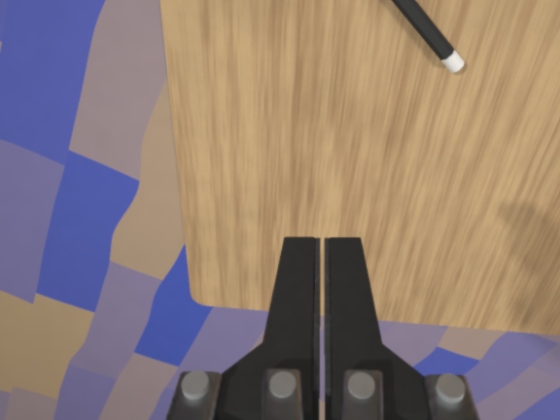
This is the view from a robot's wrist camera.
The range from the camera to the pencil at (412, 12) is 28.2 centimeters.
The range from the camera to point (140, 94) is 33.3 centimeters.
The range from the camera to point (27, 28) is 30.8 centimeters.
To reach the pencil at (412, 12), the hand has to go right.
